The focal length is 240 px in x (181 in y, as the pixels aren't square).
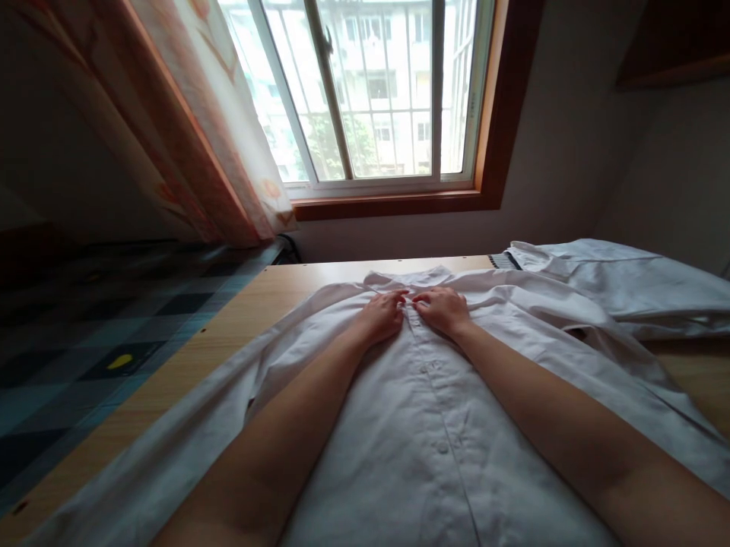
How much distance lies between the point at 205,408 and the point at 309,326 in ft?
0.545

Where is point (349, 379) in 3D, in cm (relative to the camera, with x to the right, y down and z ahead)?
(-1.7, 18.0, 31.6)

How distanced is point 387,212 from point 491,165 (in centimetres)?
50.7

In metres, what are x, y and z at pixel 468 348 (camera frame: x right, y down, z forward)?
(0.141, 0.136, 0.311)

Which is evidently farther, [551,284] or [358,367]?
[551,284]

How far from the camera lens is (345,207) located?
1.139 m

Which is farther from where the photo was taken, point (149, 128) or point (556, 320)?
point (149, 128)

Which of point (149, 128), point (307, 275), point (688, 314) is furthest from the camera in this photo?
point (149, 128)

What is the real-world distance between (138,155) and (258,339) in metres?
0.976

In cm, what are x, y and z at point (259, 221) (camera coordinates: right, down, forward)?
(-37.9, -25.9, 100.0)

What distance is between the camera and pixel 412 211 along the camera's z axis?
3.741ft

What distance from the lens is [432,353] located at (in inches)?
13.56

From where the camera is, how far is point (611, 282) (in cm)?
38.4

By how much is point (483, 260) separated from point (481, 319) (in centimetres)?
27.5

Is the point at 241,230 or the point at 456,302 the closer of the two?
the point at 456,302

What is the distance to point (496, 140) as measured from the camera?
2.795ft

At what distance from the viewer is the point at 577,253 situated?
0.487 m

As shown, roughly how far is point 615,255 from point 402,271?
19.87 inches

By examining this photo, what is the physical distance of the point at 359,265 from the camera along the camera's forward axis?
67.0 cm

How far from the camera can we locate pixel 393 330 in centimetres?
38.3

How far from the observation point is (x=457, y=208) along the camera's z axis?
43.04 inches

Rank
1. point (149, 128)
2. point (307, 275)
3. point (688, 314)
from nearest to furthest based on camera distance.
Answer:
point (688, 314), point (307, 275), point (149, 128)

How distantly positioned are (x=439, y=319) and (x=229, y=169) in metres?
0.931
